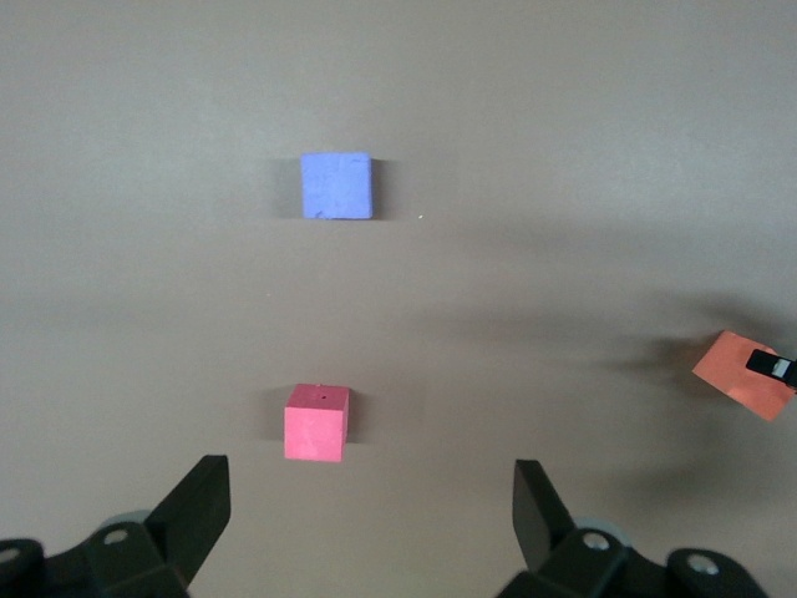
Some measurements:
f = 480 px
Find the true width of the red-pink cube located at (315, 424). Use a full sentence. The span of the red-pink cube located at (315, 424) from edge to edge is 2.6 in.
Quick check: how far is the orange block located at (737, 373) from the purple-blue cube located at (335, 187)? Use a full sentence. The real-world distance between the orange block and the purple-blue cube located at (335, 187) is approximately 17.7 in.
